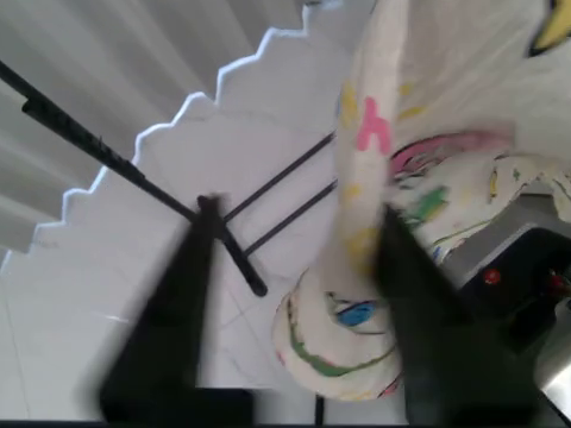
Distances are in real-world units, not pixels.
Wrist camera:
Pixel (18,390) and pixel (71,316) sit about 1.0 ft from each other.
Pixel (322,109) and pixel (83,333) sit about 3.7 ft from each other.
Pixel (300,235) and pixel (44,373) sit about 3.3 ft from each other.
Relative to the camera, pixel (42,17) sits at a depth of 3.4 ft.
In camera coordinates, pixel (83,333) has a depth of 4.2 ft.
